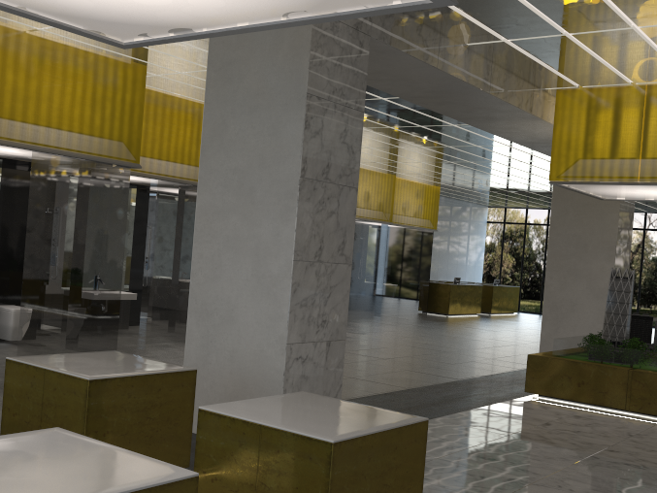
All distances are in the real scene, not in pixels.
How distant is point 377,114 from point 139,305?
8378mm

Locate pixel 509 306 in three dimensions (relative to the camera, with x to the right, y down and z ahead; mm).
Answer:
(9375, 3163, 45978)

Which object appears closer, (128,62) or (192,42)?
(192,42)

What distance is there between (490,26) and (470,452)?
235 inches

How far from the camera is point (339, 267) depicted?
1084 centimetres

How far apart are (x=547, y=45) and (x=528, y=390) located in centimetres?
687

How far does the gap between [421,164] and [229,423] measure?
81.3 feet

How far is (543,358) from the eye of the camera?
16.7 m

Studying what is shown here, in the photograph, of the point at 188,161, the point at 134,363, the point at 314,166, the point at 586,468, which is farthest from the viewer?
the point at 188,161

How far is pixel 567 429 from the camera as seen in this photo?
13.9 metres

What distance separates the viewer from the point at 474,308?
42019mm

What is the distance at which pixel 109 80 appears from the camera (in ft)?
50.2

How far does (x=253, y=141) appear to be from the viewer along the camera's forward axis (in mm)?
10358

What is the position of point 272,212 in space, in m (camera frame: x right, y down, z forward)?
(-0.70, -0.42, 10.16)

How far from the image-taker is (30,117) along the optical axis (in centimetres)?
1380

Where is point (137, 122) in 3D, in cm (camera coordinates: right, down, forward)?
(-376, -245, 1601)

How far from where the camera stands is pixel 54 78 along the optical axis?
1420cm

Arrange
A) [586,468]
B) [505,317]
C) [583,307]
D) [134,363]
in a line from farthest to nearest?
[505,317] > [583,307] > [586,468] > [134,363]

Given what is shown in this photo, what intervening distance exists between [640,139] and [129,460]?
518 inches

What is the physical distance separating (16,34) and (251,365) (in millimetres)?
7410

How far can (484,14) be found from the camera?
38.7 feet

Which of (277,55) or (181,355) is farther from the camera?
(181,355)
